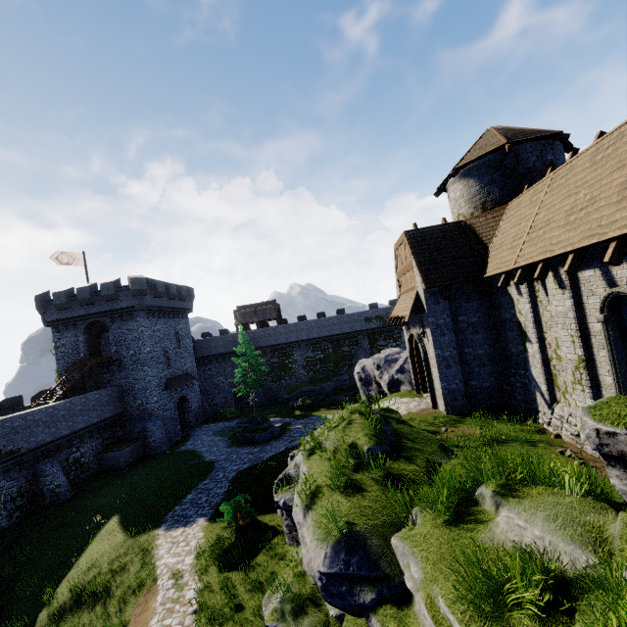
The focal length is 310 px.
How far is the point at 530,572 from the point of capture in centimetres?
424

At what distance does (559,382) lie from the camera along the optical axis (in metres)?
10.8

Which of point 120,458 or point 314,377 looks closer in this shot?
point 120,458

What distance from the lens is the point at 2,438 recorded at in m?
20.0

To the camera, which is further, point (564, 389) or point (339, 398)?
point (339, 398)

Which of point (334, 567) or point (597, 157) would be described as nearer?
point (334, 567)

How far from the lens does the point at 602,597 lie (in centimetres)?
366

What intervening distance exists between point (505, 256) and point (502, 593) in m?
11.4

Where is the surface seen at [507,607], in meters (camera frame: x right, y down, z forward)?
(2.71, 4.11, 4.38)

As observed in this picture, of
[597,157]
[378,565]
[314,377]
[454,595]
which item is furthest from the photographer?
[314,377]

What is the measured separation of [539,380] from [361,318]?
3133 centimetres

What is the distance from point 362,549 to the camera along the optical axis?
676 cm

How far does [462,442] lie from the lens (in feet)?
37.1

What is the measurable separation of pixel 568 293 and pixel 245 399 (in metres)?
41.1

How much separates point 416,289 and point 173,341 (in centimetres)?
3009

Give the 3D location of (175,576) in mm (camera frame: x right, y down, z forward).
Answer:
(-5605, 10711, 12766)

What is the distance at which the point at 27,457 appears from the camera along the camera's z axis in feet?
70.2

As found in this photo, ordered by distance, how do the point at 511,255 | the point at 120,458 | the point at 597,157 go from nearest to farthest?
the point at 597,157 < the point at 511,255 < the point at 120,458

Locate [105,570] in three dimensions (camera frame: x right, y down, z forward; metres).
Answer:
(-9.69, 11.97, 14.59)

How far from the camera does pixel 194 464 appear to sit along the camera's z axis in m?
24.3

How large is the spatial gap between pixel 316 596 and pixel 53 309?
116ft

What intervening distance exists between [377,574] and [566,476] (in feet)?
13.5

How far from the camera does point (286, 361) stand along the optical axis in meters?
44.0
